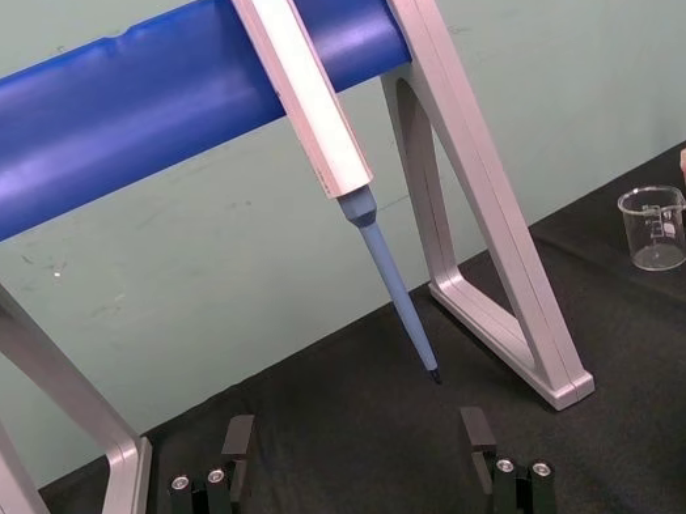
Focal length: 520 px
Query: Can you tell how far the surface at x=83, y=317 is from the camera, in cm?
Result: Its depth is about 66.6 cm.
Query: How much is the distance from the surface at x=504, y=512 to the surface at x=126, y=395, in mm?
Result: ~683 mm
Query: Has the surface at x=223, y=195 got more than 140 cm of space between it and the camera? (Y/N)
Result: N
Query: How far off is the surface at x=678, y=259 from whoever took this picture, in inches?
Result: Around 12.9 in.
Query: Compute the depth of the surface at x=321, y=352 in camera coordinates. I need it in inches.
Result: It's 16.6 in away.
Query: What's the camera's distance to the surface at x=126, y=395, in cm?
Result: It's 71.1 cm away.
